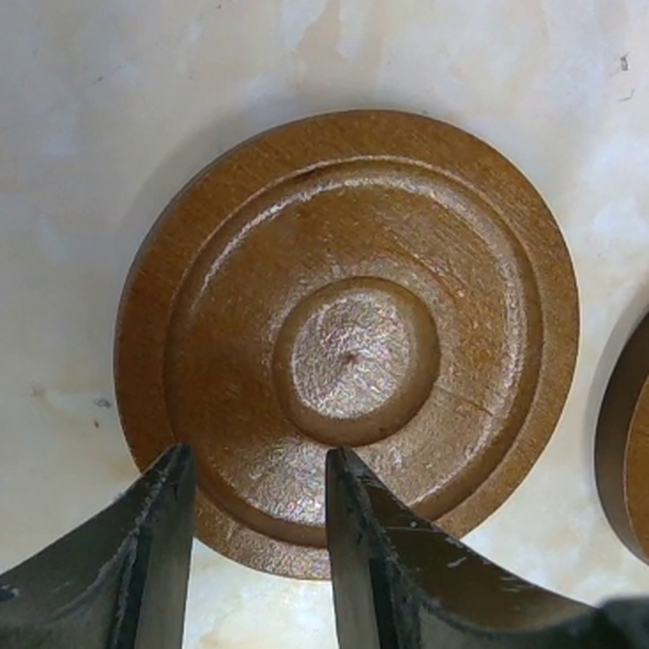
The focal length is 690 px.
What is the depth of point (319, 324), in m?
0.155
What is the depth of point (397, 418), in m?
0.166
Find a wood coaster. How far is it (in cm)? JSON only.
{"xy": [356, 282], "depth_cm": 15.4}
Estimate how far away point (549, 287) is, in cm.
16.0
